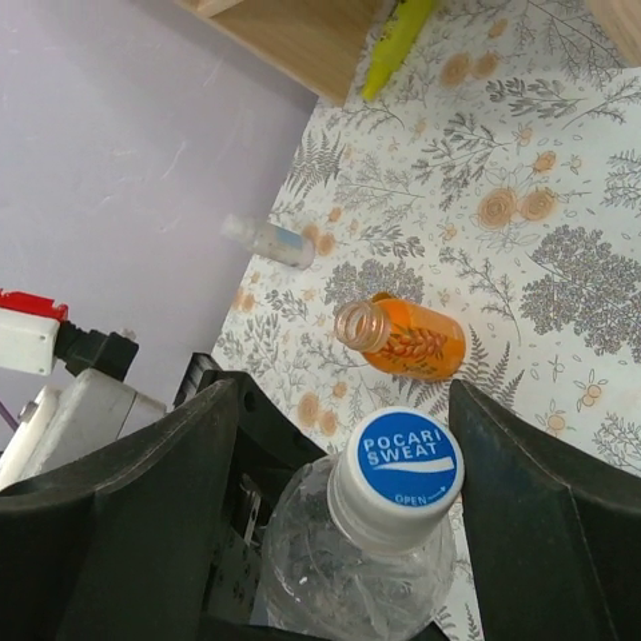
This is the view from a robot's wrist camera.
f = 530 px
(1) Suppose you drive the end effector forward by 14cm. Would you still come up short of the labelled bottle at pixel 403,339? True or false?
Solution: true
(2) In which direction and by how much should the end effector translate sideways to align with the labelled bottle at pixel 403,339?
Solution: 5cm to the right
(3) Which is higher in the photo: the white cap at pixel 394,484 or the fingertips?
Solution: the fingertips
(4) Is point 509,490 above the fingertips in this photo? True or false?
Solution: false
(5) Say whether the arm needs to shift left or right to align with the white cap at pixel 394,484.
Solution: right
